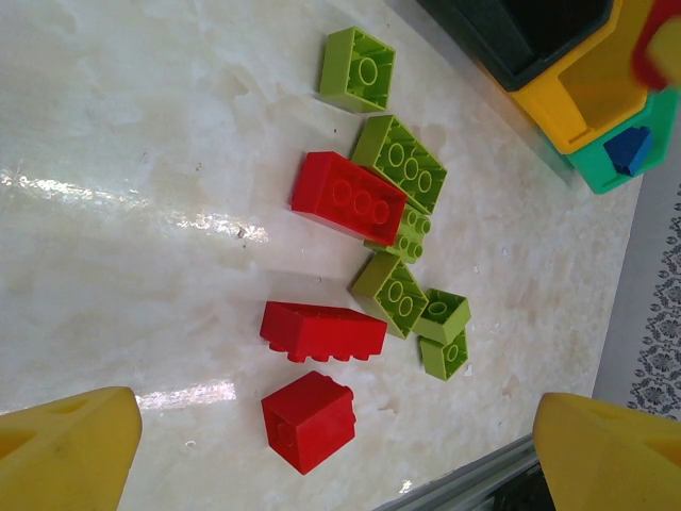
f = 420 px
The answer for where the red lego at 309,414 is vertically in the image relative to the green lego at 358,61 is down.
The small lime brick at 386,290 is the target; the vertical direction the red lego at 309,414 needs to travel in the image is up.
